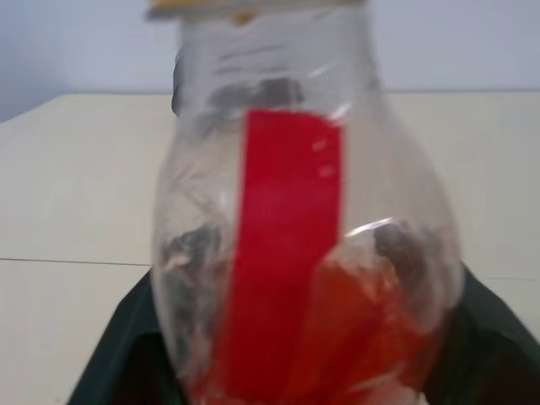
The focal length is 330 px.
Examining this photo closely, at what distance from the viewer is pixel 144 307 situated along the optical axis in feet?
0.225

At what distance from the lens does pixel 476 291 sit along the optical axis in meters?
0.075

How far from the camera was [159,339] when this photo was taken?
0.210 ft

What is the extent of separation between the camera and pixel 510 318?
0.069 m

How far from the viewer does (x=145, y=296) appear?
2.80 inches
